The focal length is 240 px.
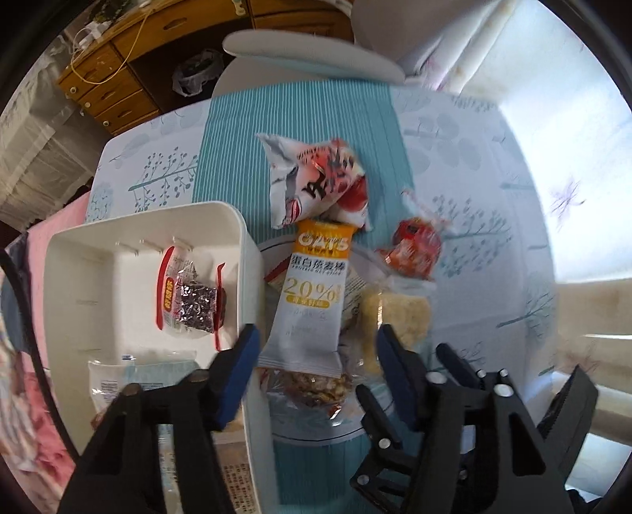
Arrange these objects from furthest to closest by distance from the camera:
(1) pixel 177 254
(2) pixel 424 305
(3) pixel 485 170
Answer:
(3) pixel 485 170 → (1) pixel 177 254 → (2) pixel 424 305

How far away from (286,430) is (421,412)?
182 mm

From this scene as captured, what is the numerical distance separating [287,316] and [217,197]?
15.1 cm

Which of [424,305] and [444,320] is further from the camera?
[444,320]

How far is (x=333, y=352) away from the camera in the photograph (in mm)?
144

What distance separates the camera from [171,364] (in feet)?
0.636

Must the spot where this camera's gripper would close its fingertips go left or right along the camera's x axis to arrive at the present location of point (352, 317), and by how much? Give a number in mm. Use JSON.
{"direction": "right", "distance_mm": 31}

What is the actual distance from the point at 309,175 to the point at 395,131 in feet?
0.499

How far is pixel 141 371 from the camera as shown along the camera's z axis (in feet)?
0.568

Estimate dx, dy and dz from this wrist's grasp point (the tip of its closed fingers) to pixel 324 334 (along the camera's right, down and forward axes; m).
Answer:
(0.006, 0.006, 0.018)

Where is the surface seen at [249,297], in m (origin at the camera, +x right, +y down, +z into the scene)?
(-0.040, 0.018, 0.146)

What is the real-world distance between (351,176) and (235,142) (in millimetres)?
151

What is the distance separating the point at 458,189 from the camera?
0.738 ft

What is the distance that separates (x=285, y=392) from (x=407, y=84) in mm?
382

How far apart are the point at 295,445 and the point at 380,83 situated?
431 mm

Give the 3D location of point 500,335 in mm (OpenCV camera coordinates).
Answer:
(204, 74, 203)

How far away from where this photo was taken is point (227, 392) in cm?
7.5

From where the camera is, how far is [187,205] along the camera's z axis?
5.17 inches

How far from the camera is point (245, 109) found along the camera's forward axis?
0.798 ft

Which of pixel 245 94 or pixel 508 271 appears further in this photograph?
pixel 245 94

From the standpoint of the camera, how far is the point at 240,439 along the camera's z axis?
168mm

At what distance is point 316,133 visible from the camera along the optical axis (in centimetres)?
23.4

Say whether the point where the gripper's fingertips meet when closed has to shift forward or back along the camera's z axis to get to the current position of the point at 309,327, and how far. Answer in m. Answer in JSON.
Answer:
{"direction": "forward", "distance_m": 0.020}

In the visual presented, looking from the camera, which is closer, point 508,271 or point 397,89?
point 508,271

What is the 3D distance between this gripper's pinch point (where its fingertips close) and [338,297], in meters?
0.039

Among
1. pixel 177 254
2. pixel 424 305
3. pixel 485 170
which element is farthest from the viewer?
pixel 485 170

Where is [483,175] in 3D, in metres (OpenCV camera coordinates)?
(0.205, -0.113, 0.227)
